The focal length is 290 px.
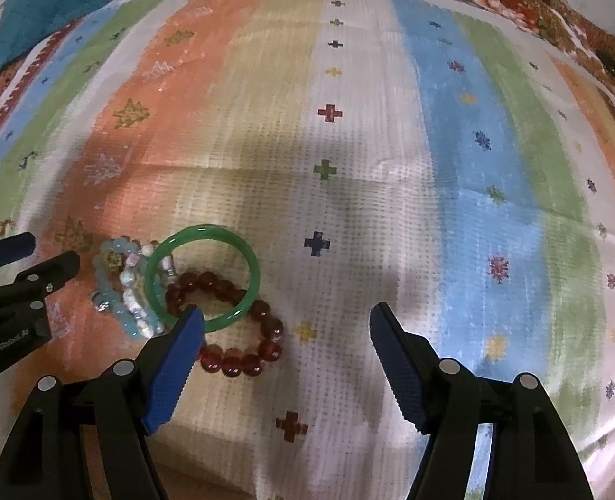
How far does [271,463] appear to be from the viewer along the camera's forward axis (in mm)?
138

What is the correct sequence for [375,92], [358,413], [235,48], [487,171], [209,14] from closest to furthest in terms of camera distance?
[358,413] < [487,171] < [375,92] < [235,48] < [209,14]

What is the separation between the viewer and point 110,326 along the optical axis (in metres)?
0.160

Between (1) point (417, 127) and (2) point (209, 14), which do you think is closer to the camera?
(1) point (417, 127)

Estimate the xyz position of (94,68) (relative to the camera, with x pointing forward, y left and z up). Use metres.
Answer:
(0.251, 0.279, 0.238)

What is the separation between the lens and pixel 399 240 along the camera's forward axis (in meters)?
0.184

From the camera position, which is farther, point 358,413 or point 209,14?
point 209,14

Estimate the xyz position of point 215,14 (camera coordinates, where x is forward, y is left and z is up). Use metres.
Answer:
(0.278, 0.118, 0.311)

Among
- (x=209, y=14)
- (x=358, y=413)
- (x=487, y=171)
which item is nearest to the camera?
(x=358, y=413)

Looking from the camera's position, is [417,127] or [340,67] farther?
[340,67]

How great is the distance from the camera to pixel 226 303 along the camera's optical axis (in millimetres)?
172

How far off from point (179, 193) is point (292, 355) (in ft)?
0.450

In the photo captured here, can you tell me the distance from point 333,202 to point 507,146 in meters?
0.187

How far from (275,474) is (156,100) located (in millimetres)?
317

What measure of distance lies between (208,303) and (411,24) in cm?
40.3

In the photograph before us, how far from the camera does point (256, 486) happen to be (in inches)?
5.22

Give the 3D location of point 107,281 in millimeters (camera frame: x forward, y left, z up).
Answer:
(168, 139, -23)

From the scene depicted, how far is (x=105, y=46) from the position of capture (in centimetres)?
27.0

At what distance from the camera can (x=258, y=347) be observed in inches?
6.39

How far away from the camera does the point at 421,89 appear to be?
0.235 meters

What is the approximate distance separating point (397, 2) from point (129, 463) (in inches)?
20.76

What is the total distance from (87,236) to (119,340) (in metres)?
0.087

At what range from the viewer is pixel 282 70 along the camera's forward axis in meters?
0.238
